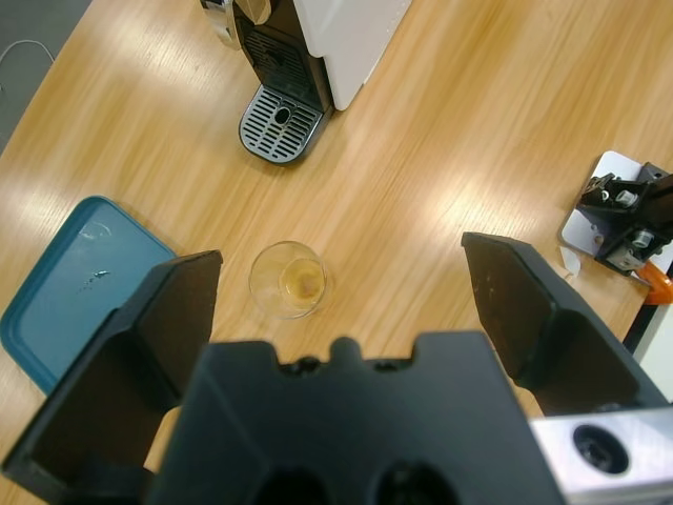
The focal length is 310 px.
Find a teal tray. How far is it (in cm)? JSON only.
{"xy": [74, 289], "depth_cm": 39.1}
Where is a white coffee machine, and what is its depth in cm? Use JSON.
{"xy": [347, 37], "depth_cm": 28.3}
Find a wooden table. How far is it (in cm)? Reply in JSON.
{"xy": [422, 178], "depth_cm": 35.5}
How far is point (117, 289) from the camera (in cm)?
38.4
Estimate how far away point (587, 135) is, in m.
0.34
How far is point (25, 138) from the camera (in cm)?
42.2
